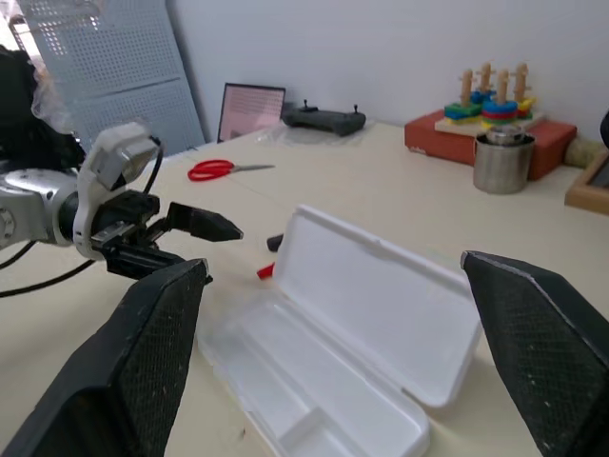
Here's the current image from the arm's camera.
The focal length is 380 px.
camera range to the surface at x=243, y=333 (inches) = 13.7
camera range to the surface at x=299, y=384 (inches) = 11.6
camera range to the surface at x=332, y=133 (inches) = 33.5
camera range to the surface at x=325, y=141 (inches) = 32.1
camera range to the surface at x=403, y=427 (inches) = 9.9
